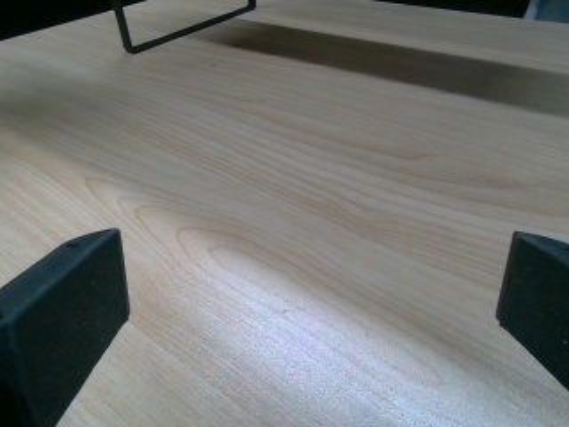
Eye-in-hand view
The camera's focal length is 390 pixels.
[INFO] estimated depth of the spot at pixel 320,228: 254 mm
[INFO] camera depth of the spot at pixel 100,249: 81 mm
[INFO] the spot at pixel 402,230 distance to camera: 251 mm
[INFO] camera depth of the spot at pixel 107,408: 168 mm
[INFO] Euclidean the spot at pixel 107,408–the spot at pixel 255,383: 66 mm
[INFO] viewer distance to the spot at pixel 242,22: 637 mm
[INFO] the spot at pixel 267,397 depth: 171 mm
[INFO] camera depth of the spot at pixel 255,383: 176 mm
